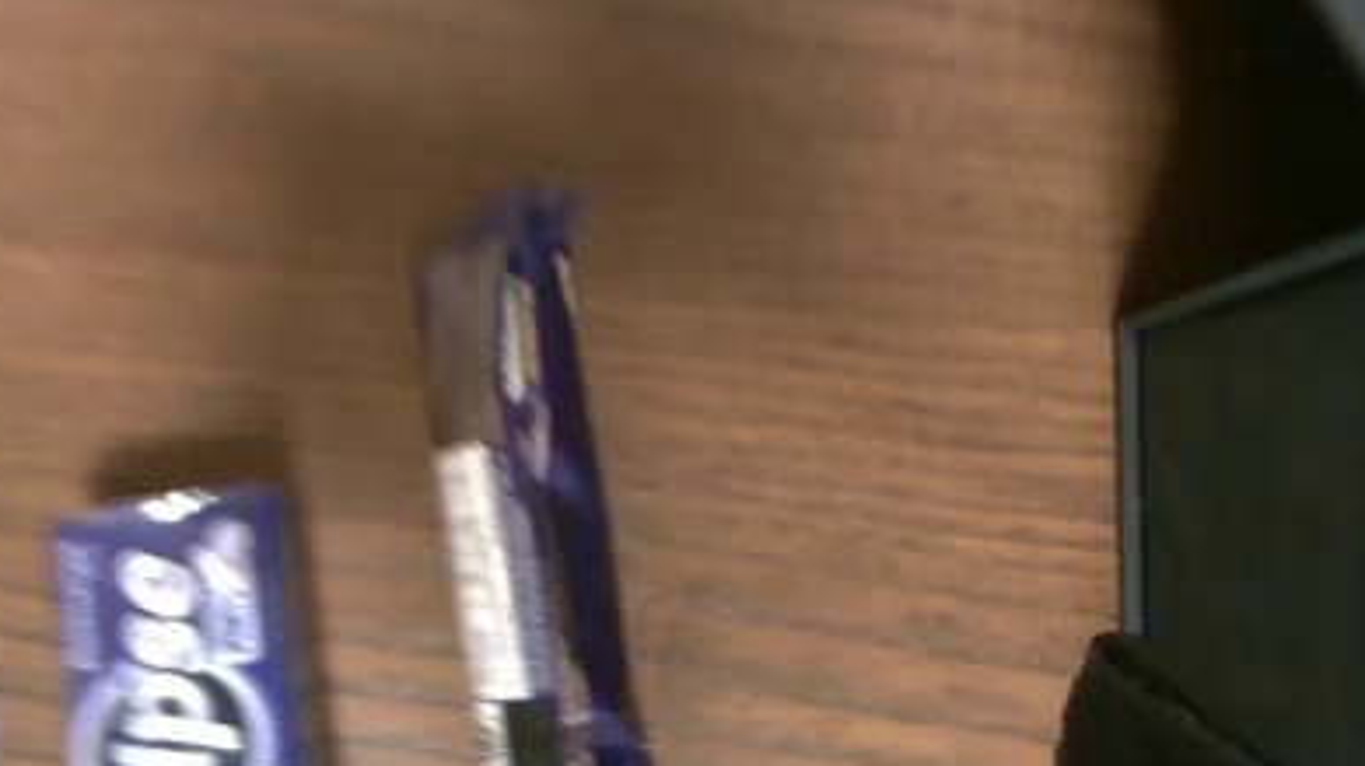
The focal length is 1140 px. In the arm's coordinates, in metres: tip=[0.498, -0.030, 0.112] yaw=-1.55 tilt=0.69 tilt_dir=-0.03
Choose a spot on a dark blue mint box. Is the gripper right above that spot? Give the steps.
Dark blue mint box: at (176, 624)
Where the gripper would land: (482, 625)
Gap right in the picture ~ -0.050 m
Gap up in the picture ~ 0.000 m
Picture right, in the arm's axes = (cos(yaw), sin(yaw)) = (cos(-1.55), sin(-1.55)) = (0.021, -1.000)
Picture up, in the arm's axes = (-sin(yaw), cos(yaw)) = (1.000, 0.021)
Move = gap right * picture right + gap up * picture up = -0.050 * (0.021, -1.000) + 0.000 * (1.000, 0.021) = (-0.001, 0.050) m
Goal = tip + move = (0.498, -0.030) + (-0.001, 0.050) = (0.497, 0.020) m
Length of the move = sqrt((-0.001)**2 + 0.050**2) = 0.050 m
Lined up (within 0.02 m)? 0.050 >= 0.02, so no
